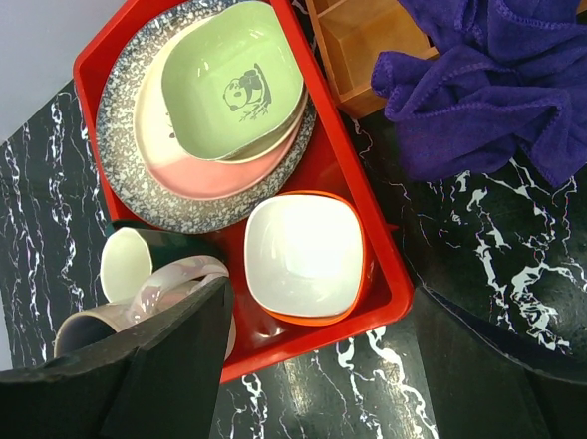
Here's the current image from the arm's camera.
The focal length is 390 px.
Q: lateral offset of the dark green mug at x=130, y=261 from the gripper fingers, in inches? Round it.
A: About 7 inches left.
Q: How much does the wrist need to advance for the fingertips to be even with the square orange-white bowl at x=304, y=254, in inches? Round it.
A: 5 inches or so.
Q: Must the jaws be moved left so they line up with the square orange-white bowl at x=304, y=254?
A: yes
